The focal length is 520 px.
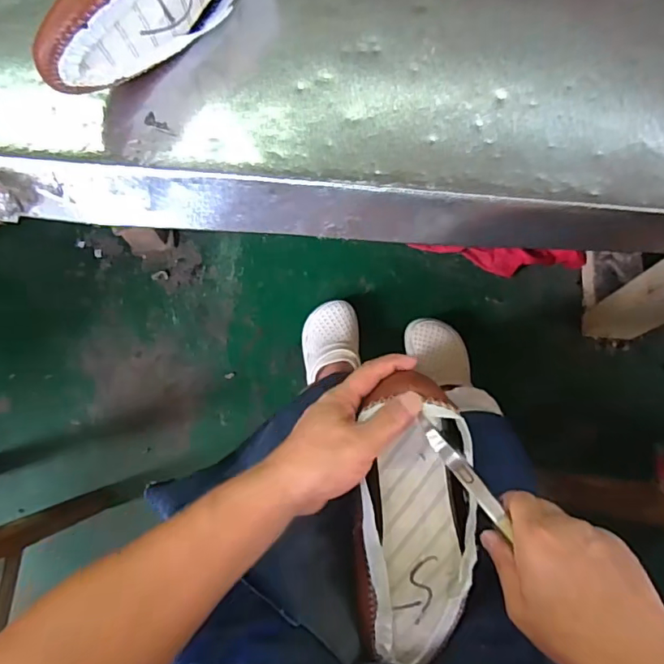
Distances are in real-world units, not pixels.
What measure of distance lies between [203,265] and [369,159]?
0.805 meters

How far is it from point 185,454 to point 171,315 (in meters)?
0.292

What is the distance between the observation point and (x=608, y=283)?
3.278ft

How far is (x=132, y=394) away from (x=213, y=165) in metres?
0.785

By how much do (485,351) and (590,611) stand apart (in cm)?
83.0

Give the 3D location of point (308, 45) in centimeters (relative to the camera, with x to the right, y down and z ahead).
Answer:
(-1.9, -23.4, 41.5)

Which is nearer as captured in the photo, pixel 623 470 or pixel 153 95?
pixel 153 95

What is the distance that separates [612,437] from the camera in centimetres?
106.9

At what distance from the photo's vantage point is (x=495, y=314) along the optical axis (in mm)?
1098

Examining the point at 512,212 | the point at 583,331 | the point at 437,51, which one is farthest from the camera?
the point at 583,331

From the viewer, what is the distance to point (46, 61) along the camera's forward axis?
350mm

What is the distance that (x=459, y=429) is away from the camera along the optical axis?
41.1cm

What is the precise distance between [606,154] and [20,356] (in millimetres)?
1126

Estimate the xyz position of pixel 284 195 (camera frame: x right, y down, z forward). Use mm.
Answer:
(-36, -105, 391)

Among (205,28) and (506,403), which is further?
(506,403)

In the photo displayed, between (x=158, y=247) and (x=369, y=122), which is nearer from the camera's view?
(x=369, y=122)

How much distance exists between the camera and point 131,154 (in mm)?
400

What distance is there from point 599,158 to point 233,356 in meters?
0.809

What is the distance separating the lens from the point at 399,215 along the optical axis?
0.392m

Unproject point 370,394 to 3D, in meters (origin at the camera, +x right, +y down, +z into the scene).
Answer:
(0.030, 0.048, 0.409)

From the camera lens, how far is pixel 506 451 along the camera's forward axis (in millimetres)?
555

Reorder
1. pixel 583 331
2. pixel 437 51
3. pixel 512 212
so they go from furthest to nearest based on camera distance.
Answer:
1. pixel 583 331
2. pixel 437 51
3. pixel 512 212

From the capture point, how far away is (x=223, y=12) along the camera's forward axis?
421 mm
